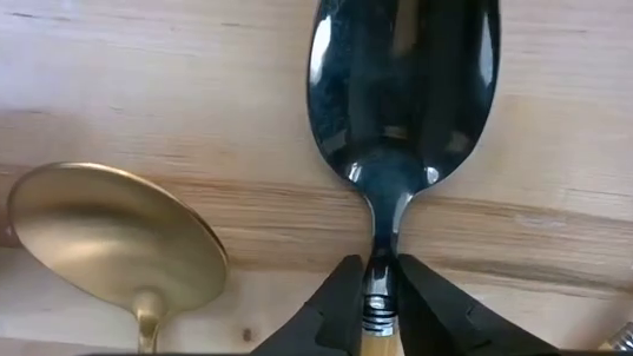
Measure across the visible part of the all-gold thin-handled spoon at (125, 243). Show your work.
True span ≈ 4.9 cm
Endpoints: (39, 167), (196, 306)
Span in pixels = √((196 − 39)² + (306 − 167)²) = 210 px
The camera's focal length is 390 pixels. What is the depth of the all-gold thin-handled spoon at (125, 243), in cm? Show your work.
Depth = focal length × true span / span in pixels = 390 × 4.9 / 210 = 9.1 cm
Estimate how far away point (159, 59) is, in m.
0.09
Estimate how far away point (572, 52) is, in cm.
9.1
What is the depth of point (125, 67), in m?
0.09
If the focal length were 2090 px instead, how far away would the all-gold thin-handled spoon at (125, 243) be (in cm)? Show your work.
Depth = focal length × true span / span in pixels = 2090 × 4.9 / 210 = 48.8 cm
